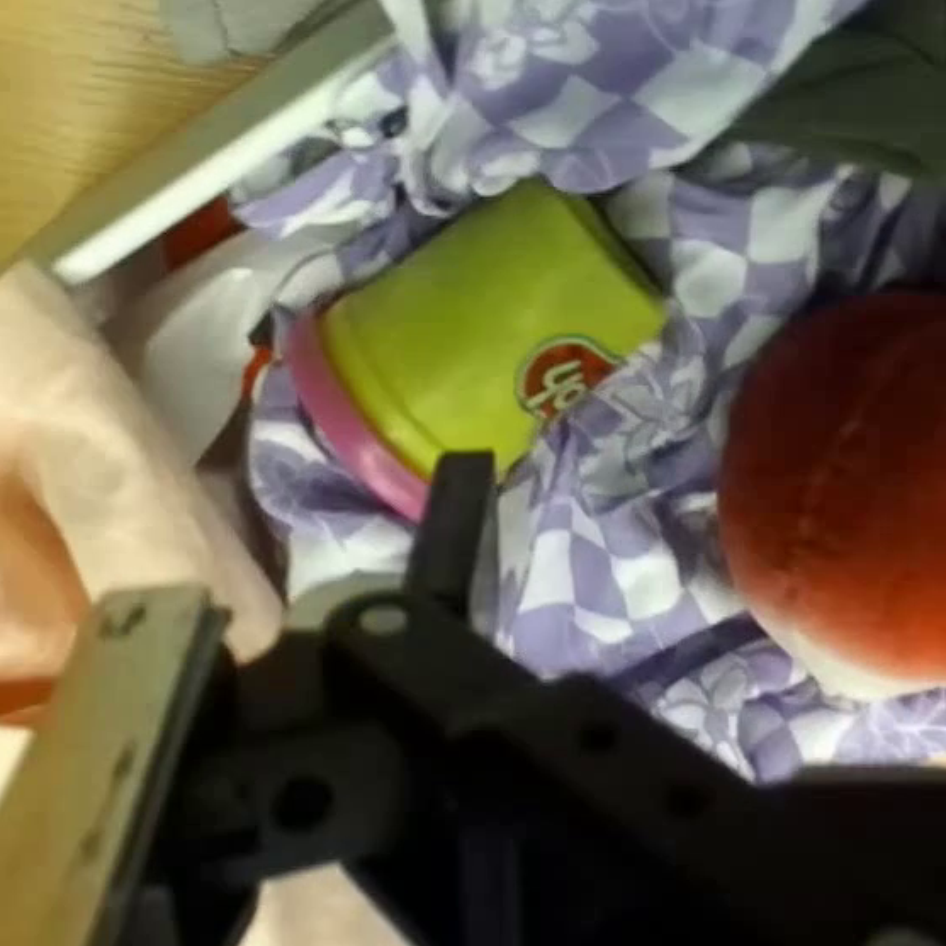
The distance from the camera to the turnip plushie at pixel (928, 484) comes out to 20 centimeters.
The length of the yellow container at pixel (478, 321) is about 6 centimeters.
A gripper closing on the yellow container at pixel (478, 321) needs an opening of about 4 centimeters.
